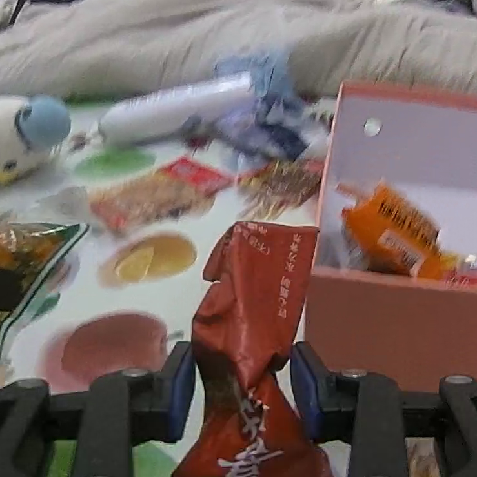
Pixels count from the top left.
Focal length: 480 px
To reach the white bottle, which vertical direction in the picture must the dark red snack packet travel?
Up.
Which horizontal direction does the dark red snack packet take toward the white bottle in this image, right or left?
Left.
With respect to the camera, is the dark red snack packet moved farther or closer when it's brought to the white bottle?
Farther.
